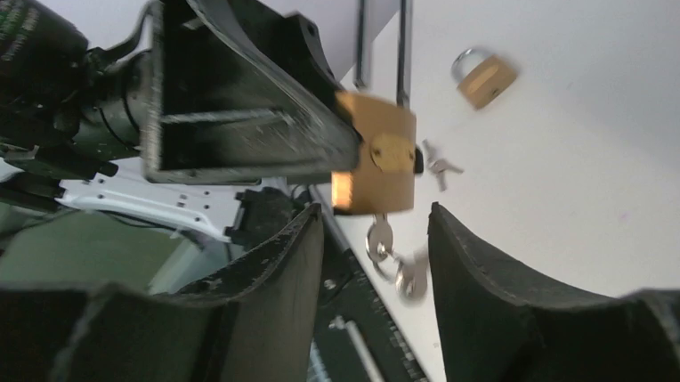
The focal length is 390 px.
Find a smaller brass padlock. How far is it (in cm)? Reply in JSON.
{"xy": [485, 79], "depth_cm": 50.1}
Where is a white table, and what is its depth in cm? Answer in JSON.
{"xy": [623, 132], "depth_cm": 38.7}
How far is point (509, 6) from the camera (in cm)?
55.1
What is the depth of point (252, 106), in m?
0.148
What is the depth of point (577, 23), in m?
0.470
